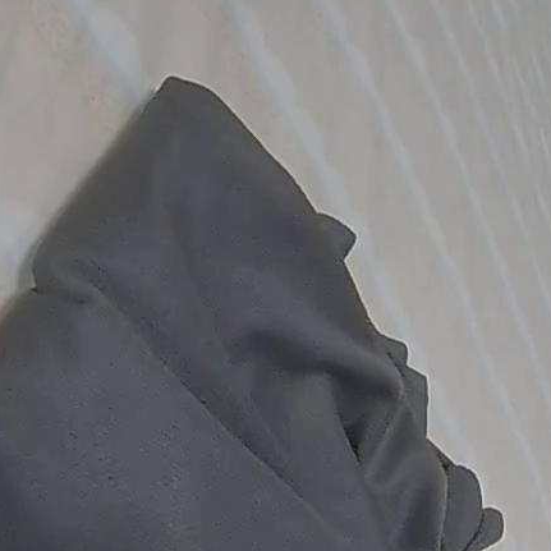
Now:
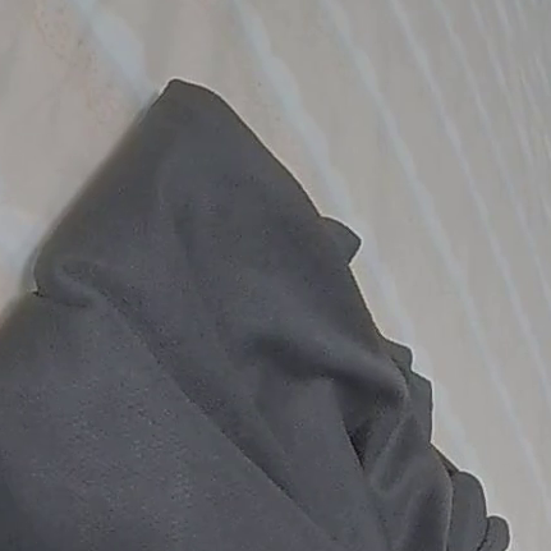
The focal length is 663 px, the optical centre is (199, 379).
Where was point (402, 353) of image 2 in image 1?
[397, 348]
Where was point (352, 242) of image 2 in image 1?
[347, 237]
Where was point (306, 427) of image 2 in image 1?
[302, 421]
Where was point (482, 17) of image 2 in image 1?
[477, 13]
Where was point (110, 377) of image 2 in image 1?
[107, 372]
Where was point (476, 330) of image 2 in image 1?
[471, 325]
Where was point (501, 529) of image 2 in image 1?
[496, 522]
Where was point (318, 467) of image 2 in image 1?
[315, 461]
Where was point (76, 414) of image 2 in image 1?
[73, 409]
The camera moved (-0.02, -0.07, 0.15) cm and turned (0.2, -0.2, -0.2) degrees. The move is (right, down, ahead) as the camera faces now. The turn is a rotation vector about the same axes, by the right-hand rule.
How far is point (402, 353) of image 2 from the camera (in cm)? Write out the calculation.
Match in image 1: (397, 348)
Lens distortion: small
Corrected for the turn = (397, 348) rotated by (-0.2, 0.2, 0.2) degrees = (400, 351)
Disparity in x = 400 - 402 = -2 px, too small to triangulate
Depth ≈ 30.3 cm
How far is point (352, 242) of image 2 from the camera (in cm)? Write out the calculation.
Match in image 1: (347, 237)
Lens distortion: small
Corrected for the turn = (347, 237) rotated by (-0.2, 0.2, 0.2) degrees = (350, 240)
Disparity in x = 350 - 352 = -2 px, too small to triangulate
Depth ≈ 25.2 cm
